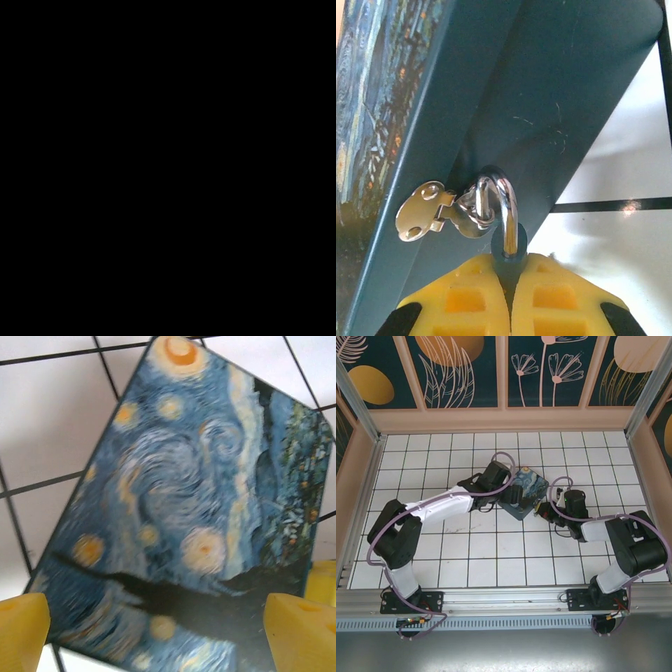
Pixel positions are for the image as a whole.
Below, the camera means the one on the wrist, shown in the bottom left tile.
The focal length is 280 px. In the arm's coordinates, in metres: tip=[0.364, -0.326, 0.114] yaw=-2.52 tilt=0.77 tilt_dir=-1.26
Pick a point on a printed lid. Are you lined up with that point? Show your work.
Printed lid: at (203, 497)
Where the gripper would land if it went straight down: (137, 600)
Offset right in the picture ≈ 0.033 m
Offset up in the picture ≈ 0.050 m
Picture right, in the arm's axes = (cos(yaw), sin(yaw)) = (cos(-2.52), sin(-2.52)) = (-0.813, -0.582)
Picture up, in the arm's axes = (-sin(yaw), cos(yaw)) = (0.582, -0.813)
Move = offset right · picture right + offset up · picture up = 0.033 · (-0.813, -0.582) + 0.050 · (0.582, -0.813) = (0.002, -0.060) m
Target = tip + move = (0.364, -0.326) + (0.002, -0.060) = (0.366, -0.386) m
Distance to move = √(0.002² + (-0.060)²) = 0.060 m
Lined up (within 0.02 m)? 0.060 ≥ 0.02, so no
